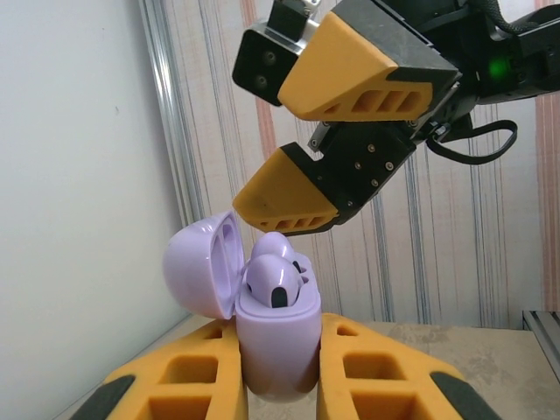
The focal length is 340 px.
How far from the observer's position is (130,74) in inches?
32.90

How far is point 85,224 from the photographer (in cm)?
70.5

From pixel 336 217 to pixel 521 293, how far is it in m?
0.622

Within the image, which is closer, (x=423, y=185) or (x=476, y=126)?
(x=476, y=126)

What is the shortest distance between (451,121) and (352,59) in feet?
0.482

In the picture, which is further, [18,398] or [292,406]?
[18,398]

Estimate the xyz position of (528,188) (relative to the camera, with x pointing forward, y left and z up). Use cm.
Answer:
(60.5, -45.1, 3.4)

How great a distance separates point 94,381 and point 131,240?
0.306 meters

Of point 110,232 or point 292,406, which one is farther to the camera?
point 110,232

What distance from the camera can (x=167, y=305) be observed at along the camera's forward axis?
2.973 ft

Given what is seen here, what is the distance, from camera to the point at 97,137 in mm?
742

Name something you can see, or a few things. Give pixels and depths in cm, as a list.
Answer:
- purple earbuds (278, 282): 7.5 cm

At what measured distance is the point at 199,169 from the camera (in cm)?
88.1

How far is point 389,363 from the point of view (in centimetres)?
6.8

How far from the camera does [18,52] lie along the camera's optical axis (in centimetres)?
61.1

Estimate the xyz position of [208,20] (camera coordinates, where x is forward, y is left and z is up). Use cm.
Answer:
(79.3, 15.9, 43.9)

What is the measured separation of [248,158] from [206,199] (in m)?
0.168

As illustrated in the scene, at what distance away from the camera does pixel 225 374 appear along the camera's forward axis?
0.063 metres
